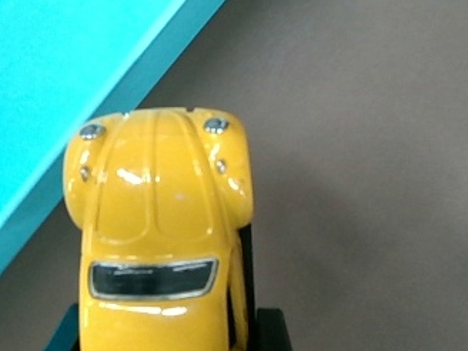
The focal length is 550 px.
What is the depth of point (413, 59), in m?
0.285
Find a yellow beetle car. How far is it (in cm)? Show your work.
Pixel: (159, 283)
Endpoints: (79, 301), (249, 291)
Apparent size = sqrt((249 - 79)**2 + (301 - 291)**2) = 170 px
True size ~ 4.0 cm
Depth = focal length * true size / apparent size = 550 * 4.0 / 170 = 12.9 cm
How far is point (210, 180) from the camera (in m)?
0.125
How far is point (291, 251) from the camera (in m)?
0.306
